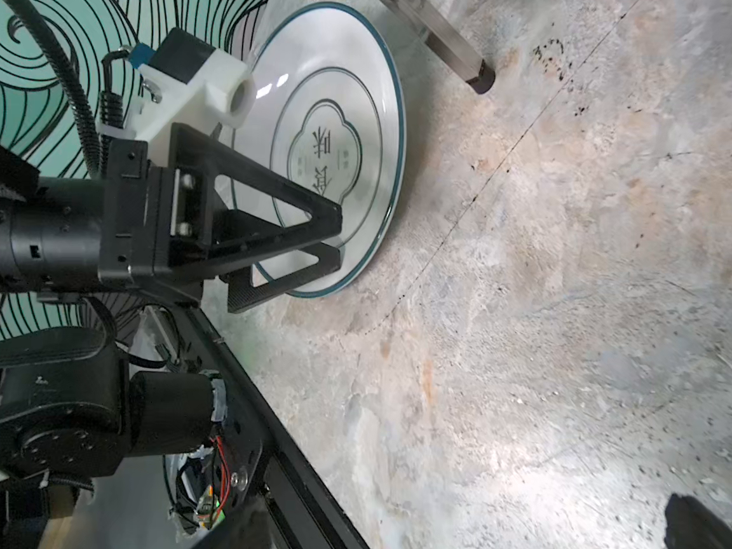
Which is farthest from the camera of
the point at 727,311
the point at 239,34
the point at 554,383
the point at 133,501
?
the point at 239,34

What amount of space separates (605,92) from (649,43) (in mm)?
27

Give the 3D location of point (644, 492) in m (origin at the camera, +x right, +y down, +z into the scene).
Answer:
(0.106, 0.079, 0.145)

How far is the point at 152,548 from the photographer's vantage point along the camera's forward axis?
1.573 ft

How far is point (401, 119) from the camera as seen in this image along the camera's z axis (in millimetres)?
276

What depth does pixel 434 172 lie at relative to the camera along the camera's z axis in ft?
0.903

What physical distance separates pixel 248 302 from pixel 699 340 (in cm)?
26.7

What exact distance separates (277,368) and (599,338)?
0.270 metres

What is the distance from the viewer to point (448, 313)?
241 millimetres

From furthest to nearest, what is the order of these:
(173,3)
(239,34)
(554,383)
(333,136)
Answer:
(239,34) > (173,3) > (333,136) > (554,383)

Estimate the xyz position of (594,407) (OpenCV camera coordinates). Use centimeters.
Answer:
(9.7, 5.3, 16.6)

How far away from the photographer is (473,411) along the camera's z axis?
0.215 m

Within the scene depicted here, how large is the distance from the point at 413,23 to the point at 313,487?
27.4 cm

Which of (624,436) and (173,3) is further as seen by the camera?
(173,3)

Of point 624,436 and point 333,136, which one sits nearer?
point 624,436

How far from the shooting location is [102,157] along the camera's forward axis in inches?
10.22

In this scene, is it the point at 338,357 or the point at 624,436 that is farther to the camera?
the point at 338,357

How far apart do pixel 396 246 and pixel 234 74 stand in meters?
0.133

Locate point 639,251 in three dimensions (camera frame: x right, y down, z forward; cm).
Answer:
(11.7, -0.9, 16.3)

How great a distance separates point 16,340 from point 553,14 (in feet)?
1.298

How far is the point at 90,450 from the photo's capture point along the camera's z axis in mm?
332

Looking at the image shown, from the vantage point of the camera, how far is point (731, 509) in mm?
122

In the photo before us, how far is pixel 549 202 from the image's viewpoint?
203 mm
